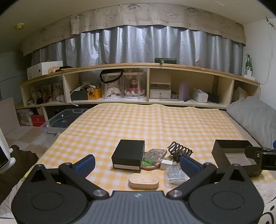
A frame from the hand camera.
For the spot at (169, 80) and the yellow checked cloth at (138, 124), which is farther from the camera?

spot at (169, 80)

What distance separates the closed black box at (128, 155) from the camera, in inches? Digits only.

16.3

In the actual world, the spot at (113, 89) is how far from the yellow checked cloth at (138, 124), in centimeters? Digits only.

46.2

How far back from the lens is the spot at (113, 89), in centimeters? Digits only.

100.1

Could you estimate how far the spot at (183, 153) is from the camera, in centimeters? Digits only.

44.5

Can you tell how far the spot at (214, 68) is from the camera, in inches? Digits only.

40.5

